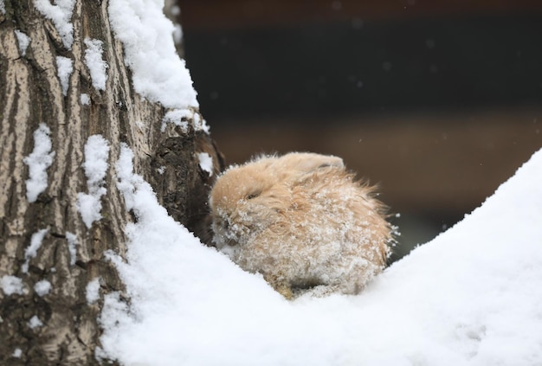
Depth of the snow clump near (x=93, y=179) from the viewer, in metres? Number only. 0.823
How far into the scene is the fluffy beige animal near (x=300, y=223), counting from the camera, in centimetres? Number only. 97.9
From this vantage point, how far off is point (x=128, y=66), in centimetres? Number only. 91.4
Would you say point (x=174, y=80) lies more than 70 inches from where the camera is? no
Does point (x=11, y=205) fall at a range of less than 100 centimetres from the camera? yes
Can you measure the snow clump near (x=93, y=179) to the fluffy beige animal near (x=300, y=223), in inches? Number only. 9.1
